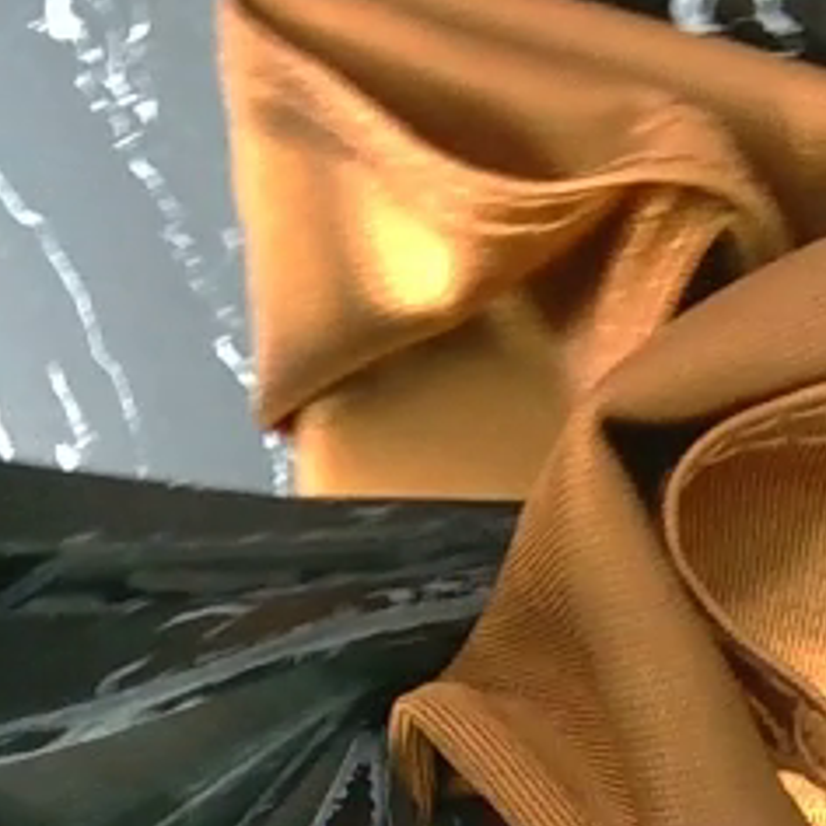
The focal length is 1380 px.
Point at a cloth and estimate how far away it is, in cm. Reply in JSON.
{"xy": [719, 302], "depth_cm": 11.1}
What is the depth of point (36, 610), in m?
0.127
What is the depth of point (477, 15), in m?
0.129
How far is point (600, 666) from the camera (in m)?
0.120
